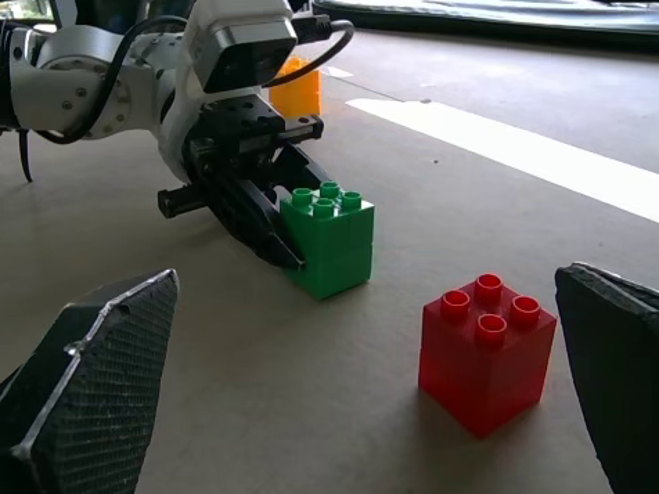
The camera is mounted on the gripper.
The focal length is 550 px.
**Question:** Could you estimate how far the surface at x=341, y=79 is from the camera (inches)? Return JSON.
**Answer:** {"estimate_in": 21.1}

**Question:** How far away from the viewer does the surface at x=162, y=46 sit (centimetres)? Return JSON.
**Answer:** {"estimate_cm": 31.8}

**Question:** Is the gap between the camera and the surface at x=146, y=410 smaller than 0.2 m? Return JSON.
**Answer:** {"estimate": true}

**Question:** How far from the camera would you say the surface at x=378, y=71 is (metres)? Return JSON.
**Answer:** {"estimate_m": 0.557}

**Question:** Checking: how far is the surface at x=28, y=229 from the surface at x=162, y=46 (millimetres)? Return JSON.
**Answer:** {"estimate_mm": 132}

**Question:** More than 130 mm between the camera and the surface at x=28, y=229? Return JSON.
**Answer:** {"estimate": true}

